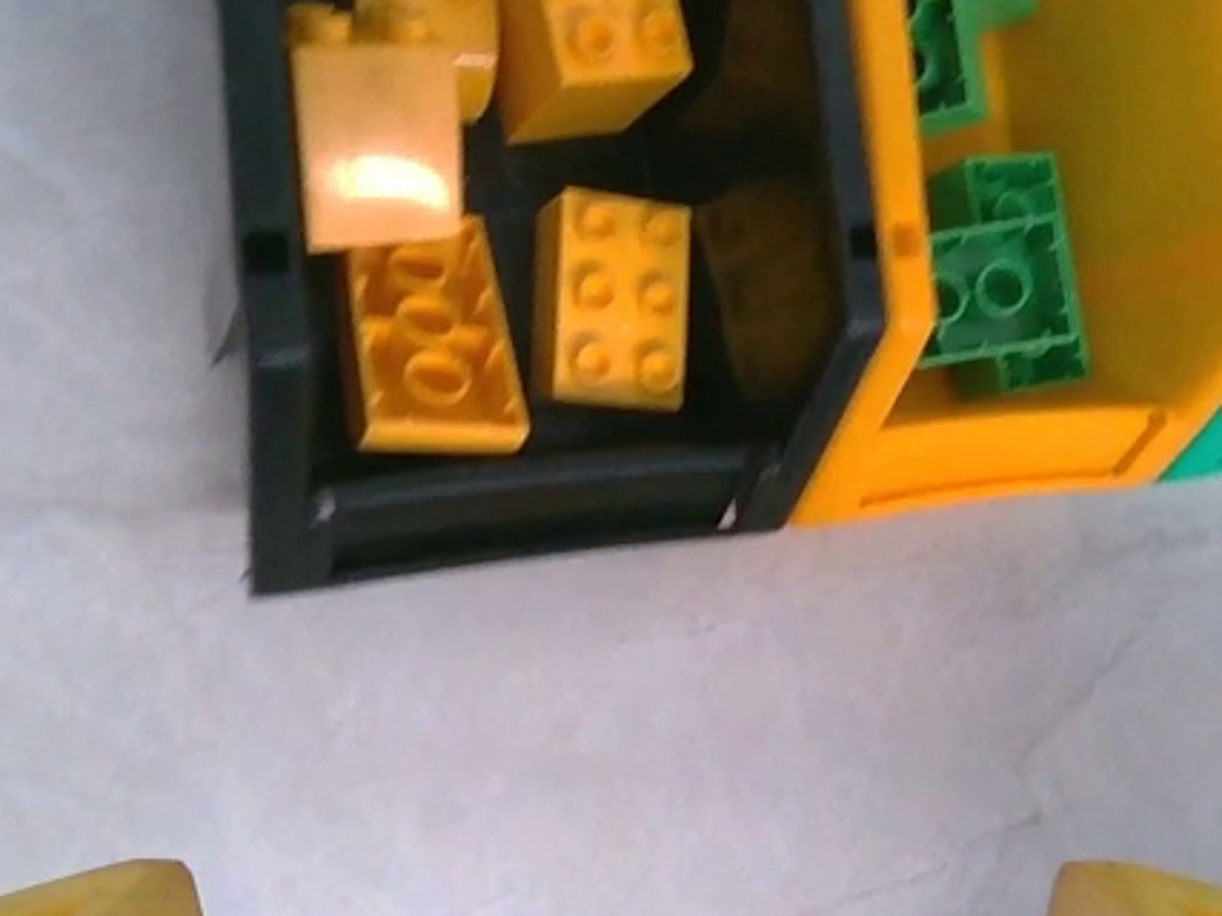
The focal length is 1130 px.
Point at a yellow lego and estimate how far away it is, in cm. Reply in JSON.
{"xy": [590, 15], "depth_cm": 23.9}
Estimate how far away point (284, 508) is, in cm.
19.9
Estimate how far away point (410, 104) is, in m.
0.218
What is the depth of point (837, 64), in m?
0.217
